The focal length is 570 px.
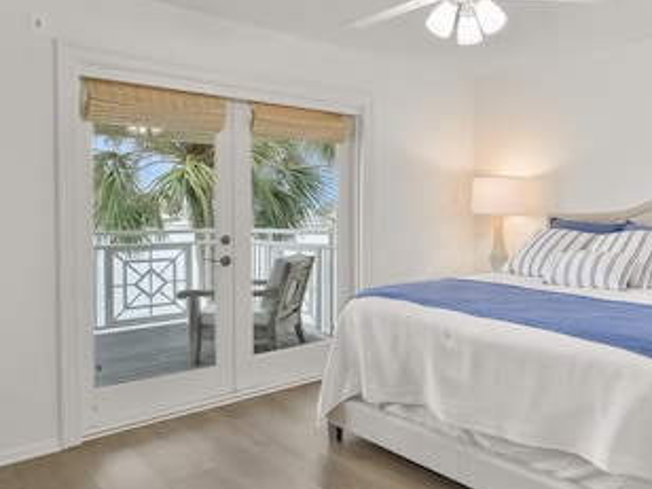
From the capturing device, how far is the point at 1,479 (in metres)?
3.00

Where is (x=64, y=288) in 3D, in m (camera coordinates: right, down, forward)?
(-1.24, 0.21, 3.27)

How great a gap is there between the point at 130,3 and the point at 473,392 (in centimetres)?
274

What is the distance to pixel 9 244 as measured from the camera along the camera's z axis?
10.4 feet

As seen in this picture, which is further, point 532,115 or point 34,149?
point 532,115

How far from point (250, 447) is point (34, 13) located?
2.38 metres

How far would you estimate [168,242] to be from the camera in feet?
12.1

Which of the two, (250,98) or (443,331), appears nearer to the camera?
(443,331)

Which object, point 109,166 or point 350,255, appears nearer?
point 109,166

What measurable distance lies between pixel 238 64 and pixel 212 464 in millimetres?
2280

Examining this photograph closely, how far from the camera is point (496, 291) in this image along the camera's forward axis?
2.92 m

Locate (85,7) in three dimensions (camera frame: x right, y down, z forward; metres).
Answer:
(-1.18, -1.24, 3.25)

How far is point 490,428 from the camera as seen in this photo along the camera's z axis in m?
2.12

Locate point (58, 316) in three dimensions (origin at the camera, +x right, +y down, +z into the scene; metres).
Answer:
(-1.27, 0.34, 3.28)

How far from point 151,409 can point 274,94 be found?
2014 mm

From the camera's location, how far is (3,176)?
312 cm

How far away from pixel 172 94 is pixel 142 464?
6.42 feet

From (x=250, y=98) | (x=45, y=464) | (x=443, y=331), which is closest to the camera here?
(x=443, y=331)

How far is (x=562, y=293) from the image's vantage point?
9.26 feet

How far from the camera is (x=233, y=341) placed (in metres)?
3.88

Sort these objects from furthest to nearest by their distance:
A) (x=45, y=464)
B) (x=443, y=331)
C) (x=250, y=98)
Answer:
(x=250, y=98), (x=45, y=464), (x=443, y=331)

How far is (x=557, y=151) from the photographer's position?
4147 mm

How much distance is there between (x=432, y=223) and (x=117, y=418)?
253 centimetres
